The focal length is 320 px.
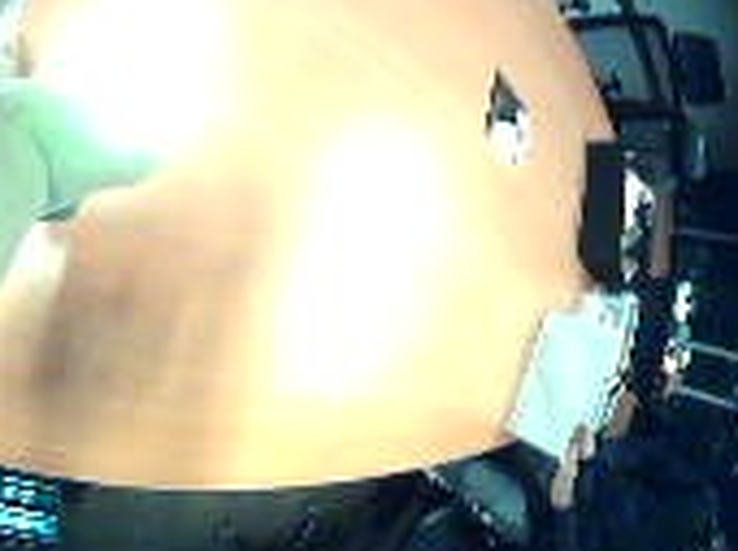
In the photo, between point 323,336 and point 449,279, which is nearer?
point 323,336

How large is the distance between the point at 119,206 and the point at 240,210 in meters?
0.12

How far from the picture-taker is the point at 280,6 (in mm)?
295

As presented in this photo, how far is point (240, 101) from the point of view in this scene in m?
0.29

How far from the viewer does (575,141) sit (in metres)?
0.87

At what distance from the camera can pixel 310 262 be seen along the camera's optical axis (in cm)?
36.2

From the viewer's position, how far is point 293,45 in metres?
0.31

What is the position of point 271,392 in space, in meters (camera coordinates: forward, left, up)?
(0.349, 0.111, -0.136)

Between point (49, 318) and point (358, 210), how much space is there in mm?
349

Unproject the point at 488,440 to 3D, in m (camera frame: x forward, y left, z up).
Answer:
(0.739, -0.309, -0.401)

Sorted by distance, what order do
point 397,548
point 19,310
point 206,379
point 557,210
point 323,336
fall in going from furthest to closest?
point 397,548 > point 557,210 > point 323,336 > point 206,379 > point 19,310

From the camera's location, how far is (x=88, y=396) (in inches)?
8.70

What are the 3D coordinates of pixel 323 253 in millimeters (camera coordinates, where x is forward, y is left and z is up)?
(371, 52, 25)

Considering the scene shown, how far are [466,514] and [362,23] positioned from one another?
5.809 ft

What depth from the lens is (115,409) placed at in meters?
0.24

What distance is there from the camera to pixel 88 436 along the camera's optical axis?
0.722 ft

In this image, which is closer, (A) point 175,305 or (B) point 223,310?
(A) point 175,305

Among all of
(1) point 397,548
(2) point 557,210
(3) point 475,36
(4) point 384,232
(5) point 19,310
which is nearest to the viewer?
(5) point 19,310

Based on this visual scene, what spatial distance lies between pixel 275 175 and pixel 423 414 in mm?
452

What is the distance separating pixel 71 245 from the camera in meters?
0.21

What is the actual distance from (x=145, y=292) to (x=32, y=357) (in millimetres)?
128

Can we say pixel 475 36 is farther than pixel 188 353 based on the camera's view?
Yes

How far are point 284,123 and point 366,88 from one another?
5.13 inches
